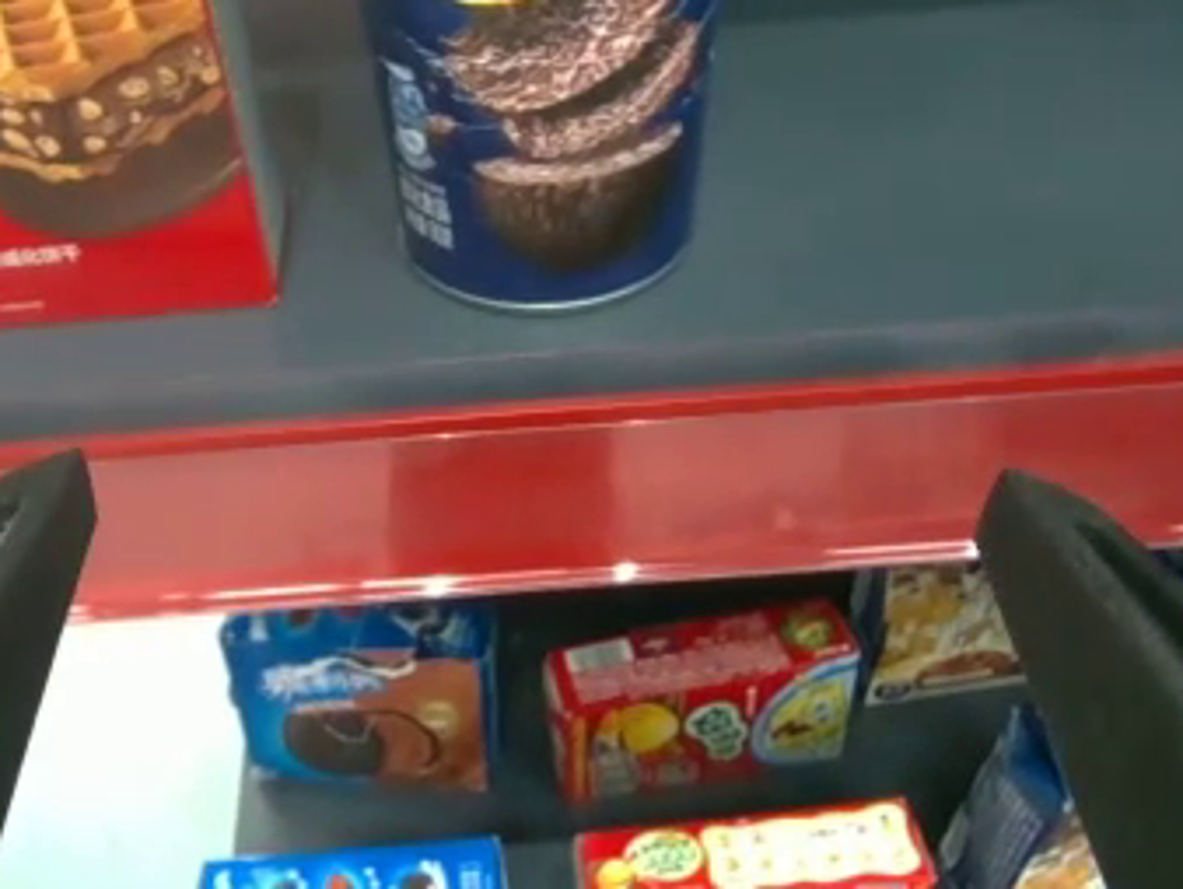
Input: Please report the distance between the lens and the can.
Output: about 0.194 m
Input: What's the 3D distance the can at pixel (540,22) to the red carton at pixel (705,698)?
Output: about 0.388 m
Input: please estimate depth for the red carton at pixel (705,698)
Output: about 0.534 m
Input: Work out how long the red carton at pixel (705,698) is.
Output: about 0.144 m
